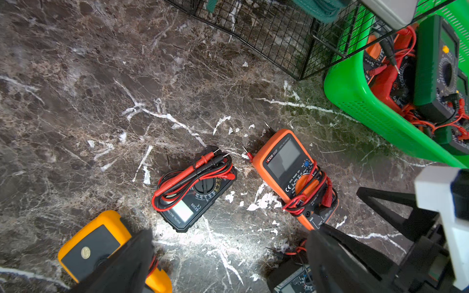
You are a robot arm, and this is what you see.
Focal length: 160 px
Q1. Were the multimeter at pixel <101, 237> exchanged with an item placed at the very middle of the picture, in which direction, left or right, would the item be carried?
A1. Left.

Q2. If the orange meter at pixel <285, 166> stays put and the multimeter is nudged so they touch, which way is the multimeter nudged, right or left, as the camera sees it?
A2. Right.

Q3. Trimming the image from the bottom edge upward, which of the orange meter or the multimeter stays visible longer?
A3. The orange meter.

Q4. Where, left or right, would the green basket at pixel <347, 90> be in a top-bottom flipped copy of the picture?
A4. Right.

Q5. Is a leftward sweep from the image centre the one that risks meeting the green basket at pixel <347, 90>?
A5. No.

